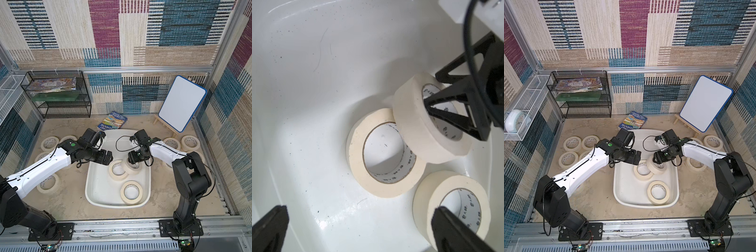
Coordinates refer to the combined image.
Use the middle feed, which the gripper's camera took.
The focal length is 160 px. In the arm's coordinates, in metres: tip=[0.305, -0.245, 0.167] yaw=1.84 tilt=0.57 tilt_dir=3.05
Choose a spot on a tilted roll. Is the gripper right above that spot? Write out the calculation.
Tilted roll: at (414, 124)
Going straight down, the gripper lands at: (341, 167)
Gap right in the image ≈ 0.081 m
Gap up in the image ≈ 0.056 m
Image right, in the arm's axes = (cos(yaw), sin(yaw)) = (cos(1.84), sin(1.84)) = (-0.266, 0.964)
Image up, in the arm's axes = (-sin(yaw), cos(yaw)) = (-0.964, -0.266)
Move = gap right × image right + gap up × image up = 0.081 × (-0.266, 0.964) + 0.056 × (-0.964, -0.266) = (-0.076, 0.063) m
Goal = tip + move = (0.305, -0.245) + (-0.076, 0.063) = (0.229, -0.182) m
Distance to move = √((-0.076)² + 0.063²) = 0.099 m
Lined up (within 0.02 m)? 0.099 ≥ 0.02, so no
